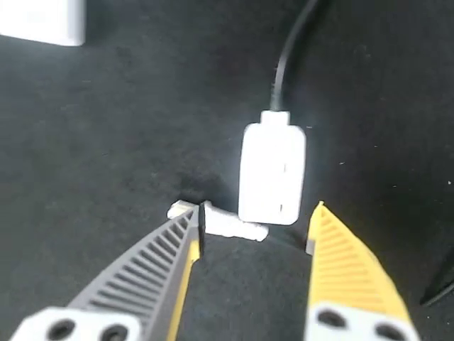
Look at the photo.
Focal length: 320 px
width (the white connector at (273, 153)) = 1 inch
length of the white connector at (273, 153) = 2 inches
